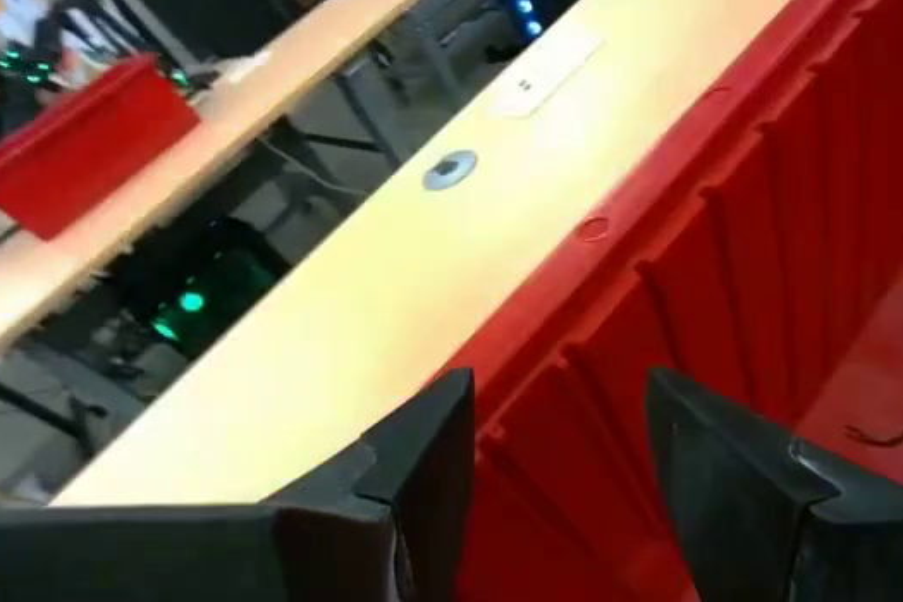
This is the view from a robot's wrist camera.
Question: Sideways adjustment for the bin near (809, 267), in cm? Just the number. Use signs: + is left.
Answer: -10.5

Question: Is the gripper going to be short of the bin near (809, 267) even after moving 22 centimeters in the direction it points? True or false?
Answer: false

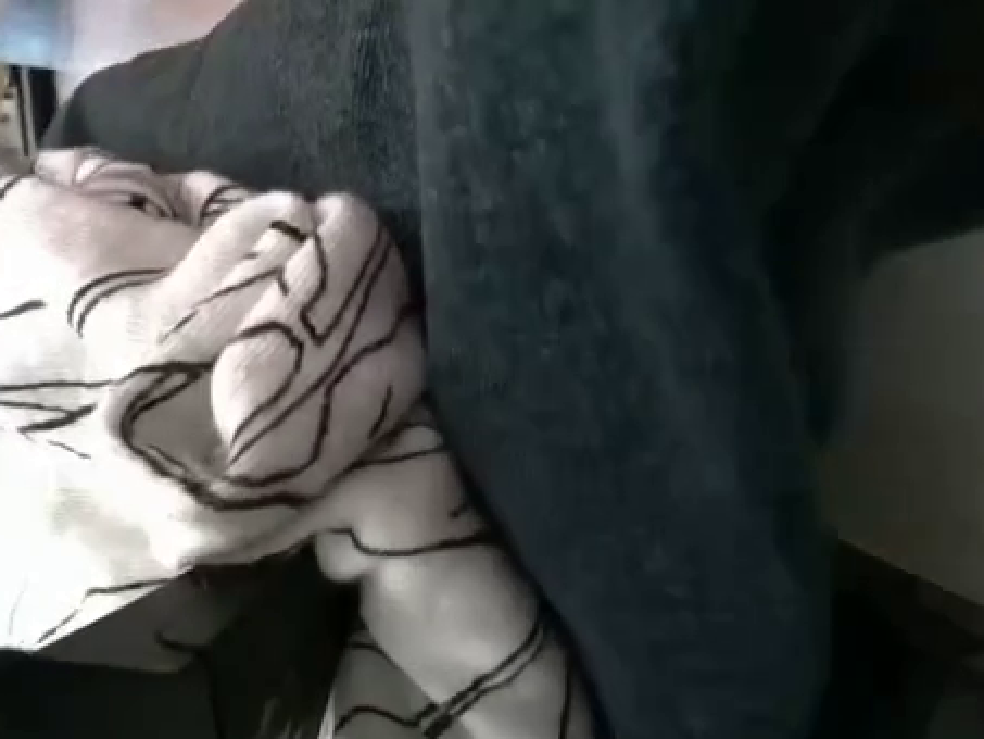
Question: Sideways adjustment for the cloth near (131, 335), in cm? Just the number. Use signs: + is left.
Answer: +5.2

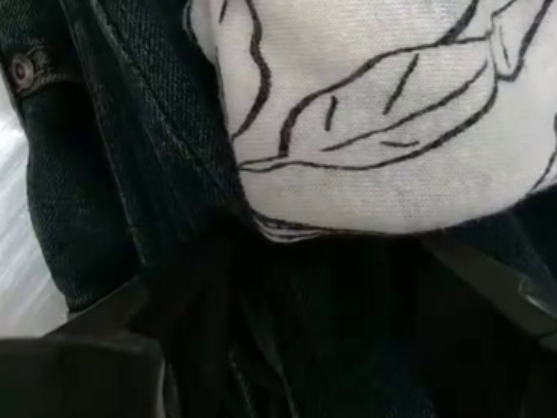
Question: Sideways adjustment for the leaf-print cloth near (463, 29), in cm? Just the number. Positive means left.
Answer: -2.1

